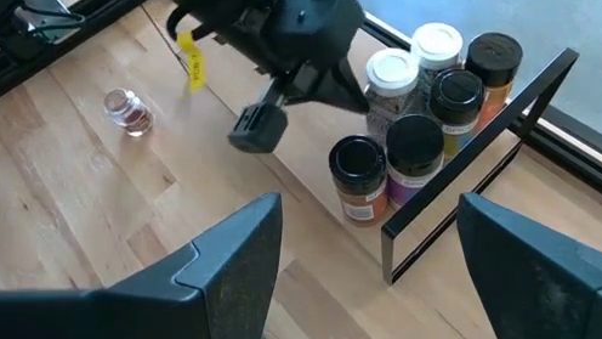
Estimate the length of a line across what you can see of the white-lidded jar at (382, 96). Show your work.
True size ~ 4.4 cm
Opposite edges: (365, 96), (413, 96)
Size in pixels = 413 - 365 = 48 px
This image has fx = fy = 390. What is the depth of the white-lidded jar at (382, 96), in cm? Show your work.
Distance = focal length * true size / size in pixels = 390 * 4.4 / 48 = 35.8 cm
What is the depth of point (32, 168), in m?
0.530
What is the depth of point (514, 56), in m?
0.327
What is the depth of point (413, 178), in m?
0.315
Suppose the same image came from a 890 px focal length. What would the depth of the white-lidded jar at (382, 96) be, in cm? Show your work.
Distance = focal length * true size / size in pixels = 890 * 4.4 / 48 = 81.6 cm
